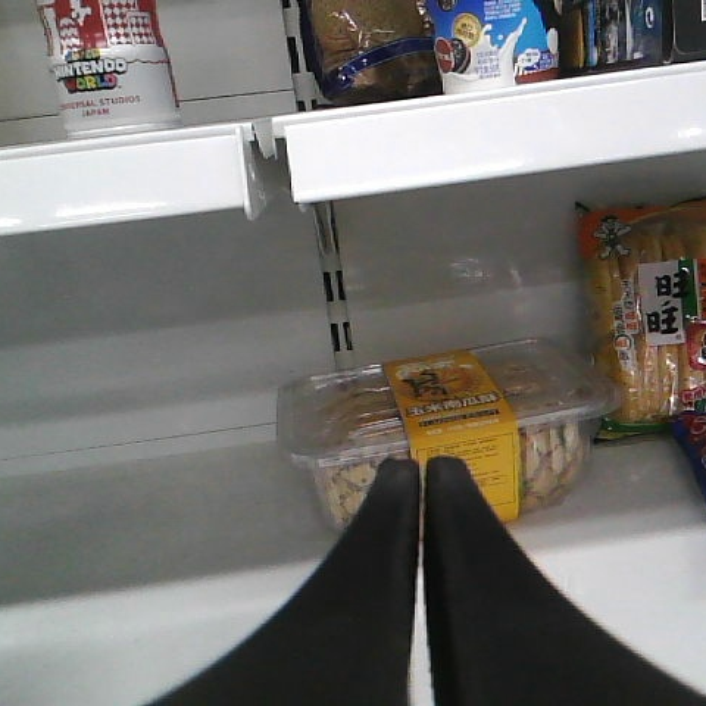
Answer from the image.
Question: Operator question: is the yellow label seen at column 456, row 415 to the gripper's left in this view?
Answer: no

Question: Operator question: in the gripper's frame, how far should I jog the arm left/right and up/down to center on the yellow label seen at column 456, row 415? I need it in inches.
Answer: 1.1 to the right / 6.3 down

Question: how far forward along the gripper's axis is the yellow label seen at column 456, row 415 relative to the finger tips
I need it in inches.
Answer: 13.0

